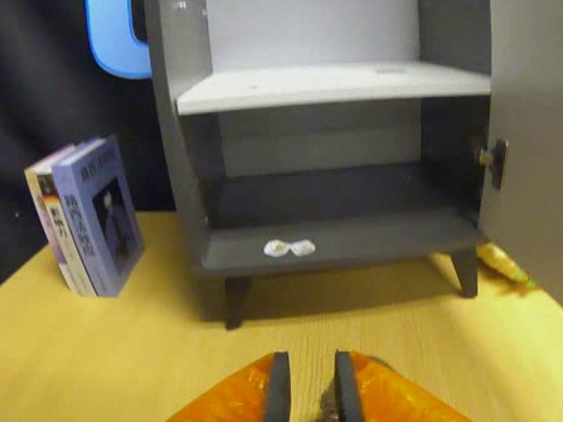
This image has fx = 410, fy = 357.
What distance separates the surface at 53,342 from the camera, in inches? Its depth is about 19 inches.
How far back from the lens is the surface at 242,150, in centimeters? Depth: 68 centimeters.
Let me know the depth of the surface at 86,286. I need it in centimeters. 59 centimeters.
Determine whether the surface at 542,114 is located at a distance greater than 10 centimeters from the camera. yep
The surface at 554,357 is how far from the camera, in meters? The depth is 0.37 meters.
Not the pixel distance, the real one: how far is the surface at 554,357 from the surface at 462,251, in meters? 0.19 meters
